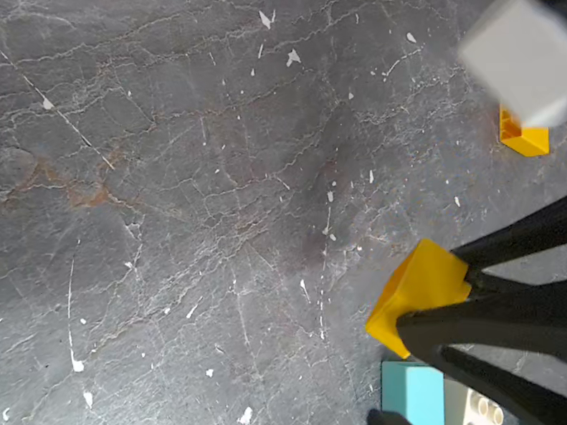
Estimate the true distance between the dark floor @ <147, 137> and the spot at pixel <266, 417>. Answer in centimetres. Just about 13.1 cm.
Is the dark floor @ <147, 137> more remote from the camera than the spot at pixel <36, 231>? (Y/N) Y
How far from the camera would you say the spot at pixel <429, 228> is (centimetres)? 33.0 cm from the camera.
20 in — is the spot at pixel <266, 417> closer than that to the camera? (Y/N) Y
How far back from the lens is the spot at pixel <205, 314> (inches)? I'd say 8.3 in.
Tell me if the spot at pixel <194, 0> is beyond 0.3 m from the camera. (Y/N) N
